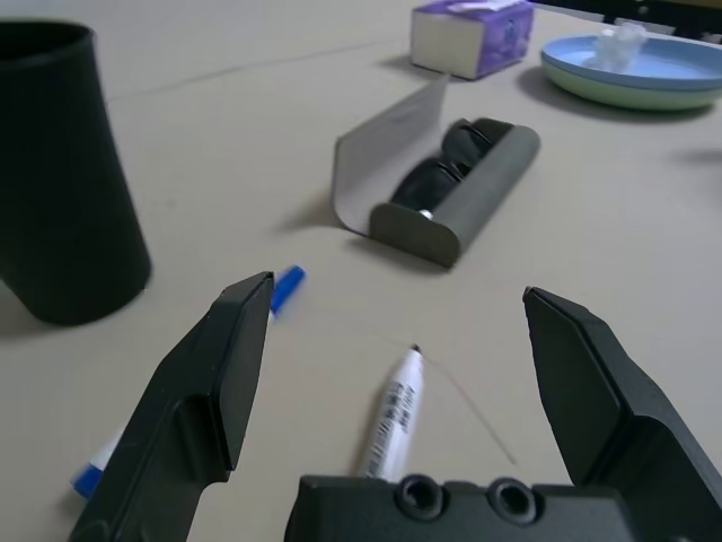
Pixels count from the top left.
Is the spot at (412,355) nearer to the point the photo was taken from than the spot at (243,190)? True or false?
True
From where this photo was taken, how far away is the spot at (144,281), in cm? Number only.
23.6
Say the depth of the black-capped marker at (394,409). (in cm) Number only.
17.1
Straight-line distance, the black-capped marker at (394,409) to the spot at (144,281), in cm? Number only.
15.0
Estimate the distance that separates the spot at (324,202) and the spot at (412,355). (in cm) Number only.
14.8
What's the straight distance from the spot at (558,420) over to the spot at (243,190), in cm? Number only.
27.8
